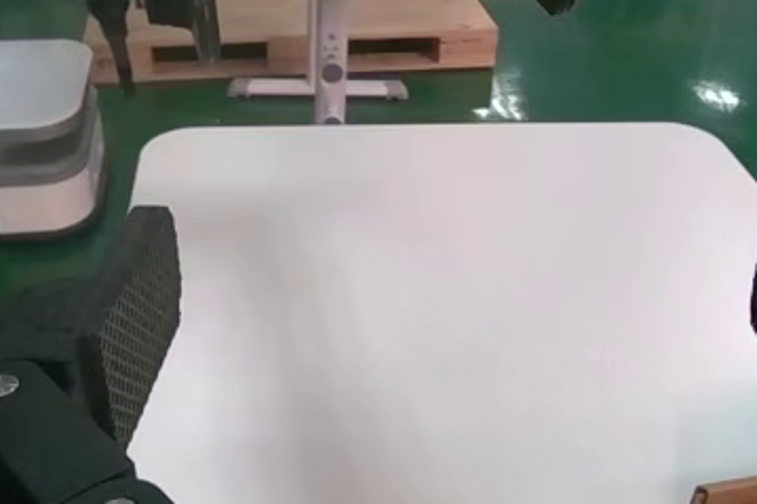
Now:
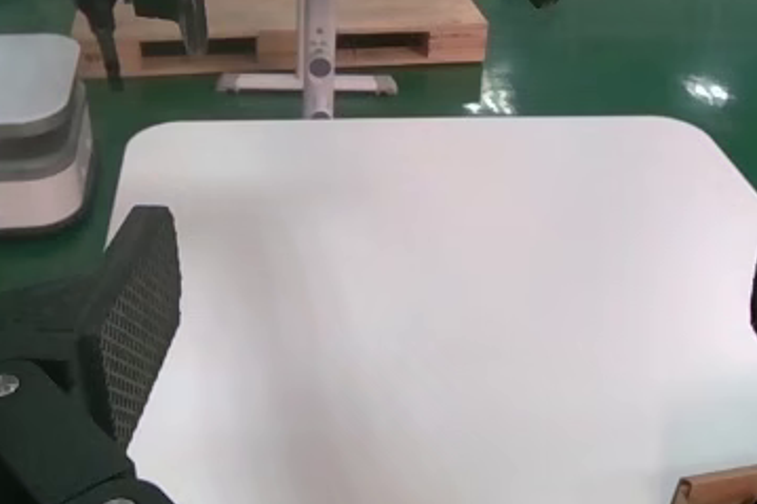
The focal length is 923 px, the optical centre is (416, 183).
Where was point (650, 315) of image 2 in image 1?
[664, 321]
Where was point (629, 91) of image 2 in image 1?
[639, 97]
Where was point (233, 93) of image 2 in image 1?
[244, 98]
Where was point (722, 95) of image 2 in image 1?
[732, 101]
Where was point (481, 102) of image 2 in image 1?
[491, 107]
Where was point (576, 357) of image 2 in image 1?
[590, 363]
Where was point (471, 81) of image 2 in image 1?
[481, 86]
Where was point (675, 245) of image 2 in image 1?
[689, 252]
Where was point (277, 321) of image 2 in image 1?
[291, 327]
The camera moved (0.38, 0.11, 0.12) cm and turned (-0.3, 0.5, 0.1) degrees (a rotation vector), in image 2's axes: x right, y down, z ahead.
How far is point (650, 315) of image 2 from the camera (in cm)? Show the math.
In image 1: (664, 321)
Lens distortion: small
Corrected for the turn = (664, 321) rotated by (0.3, -0.5, -0.1) degrees = (655, 315)
Shift in x = 655 − 650 = 5 px, too small to triangulate
Estimated depth ≈ 68.1 cm
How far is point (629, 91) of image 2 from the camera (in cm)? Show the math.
In image 1: (639, 97)
Lens distortion: small
Corrected for the turn = (639, 97) rotated by (0.3, -0.5, -0.1) degrees = (630, 92)
Shift in x = 630 − 629 = 1 px, too small to triangulate
Estimated depth ≈ 246.5 cm
